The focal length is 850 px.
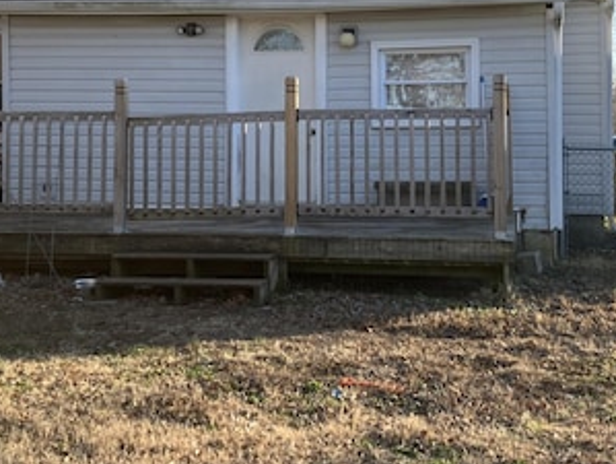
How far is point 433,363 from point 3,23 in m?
6.59

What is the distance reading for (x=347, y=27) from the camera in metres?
8.71

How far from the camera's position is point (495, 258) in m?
6.72

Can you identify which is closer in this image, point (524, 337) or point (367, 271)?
point (524, 337)

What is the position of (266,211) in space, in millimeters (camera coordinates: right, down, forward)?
(-373, -196, 7728)

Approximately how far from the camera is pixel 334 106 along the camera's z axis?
29.1 feet

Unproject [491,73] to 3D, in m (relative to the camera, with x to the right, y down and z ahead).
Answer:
(1.87, -1.62, 8.52)

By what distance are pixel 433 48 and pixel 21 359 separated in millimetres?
5219

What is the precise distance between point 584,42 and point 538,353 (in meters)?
5.76

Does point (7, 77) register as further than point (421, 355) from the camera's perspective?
Yes

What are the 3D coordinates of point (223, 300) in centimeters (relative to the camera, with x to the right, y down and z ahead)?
(-68, 54, 697)

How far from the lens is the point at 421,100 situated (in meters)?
8.83

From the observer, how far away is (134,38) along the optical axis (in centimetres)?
904

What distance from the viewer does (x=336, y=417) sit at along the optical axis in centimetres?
432

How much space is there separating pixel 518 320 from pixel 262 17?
438 centimetres

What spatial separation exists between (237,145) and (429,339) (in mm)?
3639

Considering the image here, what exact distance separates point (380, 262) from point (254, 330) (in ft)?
4.77

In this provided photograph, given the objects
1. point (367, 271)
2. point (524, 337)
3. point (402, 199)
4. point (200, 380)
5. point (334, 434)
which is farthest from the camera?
point (402, 199)

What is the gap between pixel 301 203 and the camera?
7349 mm

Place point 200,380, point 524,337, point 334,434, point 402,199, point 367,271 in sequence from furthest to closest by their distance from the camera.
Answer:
1. point 402,199
2. point 367,271
3. point 524,337
4. point 200,380
5. point 334,434

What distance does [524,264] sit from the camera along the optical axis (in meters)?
8.21

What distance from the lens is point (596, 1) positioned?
973 centimetres

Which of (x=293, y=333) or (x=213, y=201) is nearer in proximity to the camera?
(x=293, y=333)
